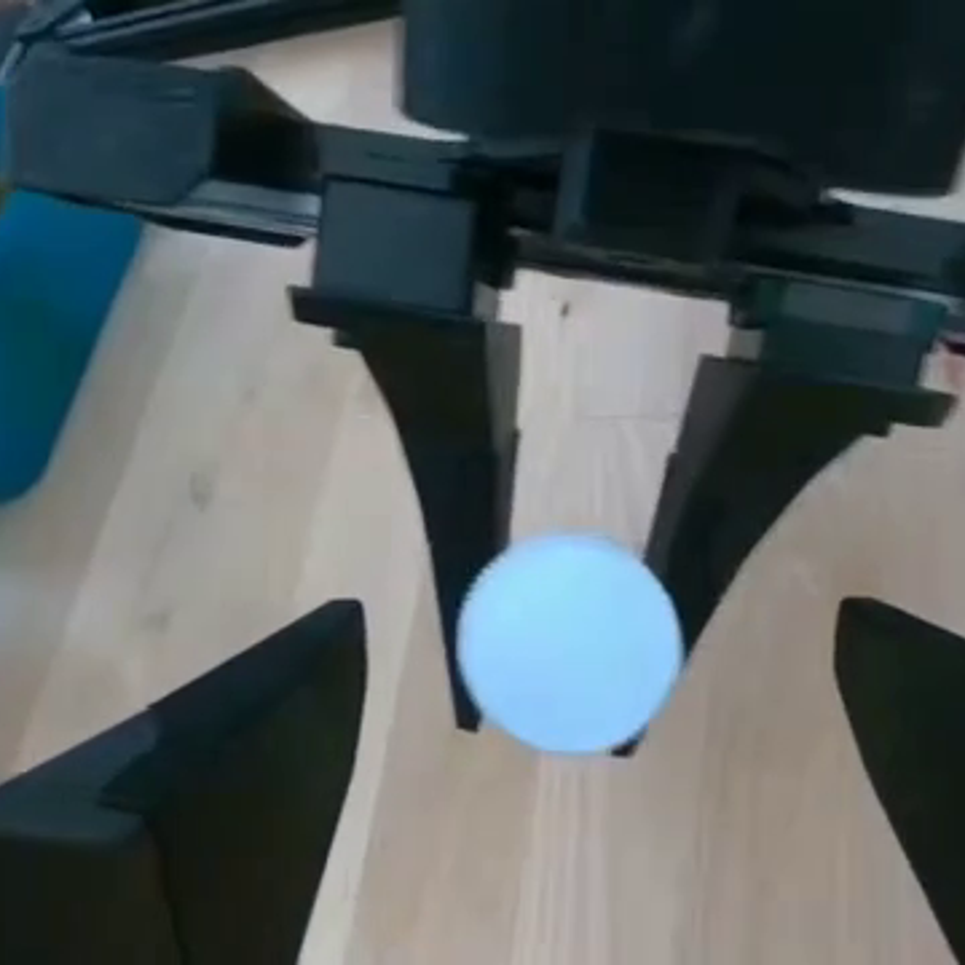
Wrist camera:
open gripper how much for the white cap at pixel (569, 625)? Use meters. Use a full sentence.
The white cap at pixel (569, 625) measures 0.026 m across.
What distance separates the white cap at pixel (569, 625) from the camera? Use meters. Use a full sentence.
The white cap at pixel (569, 625) is at a depth of 0.100 m.
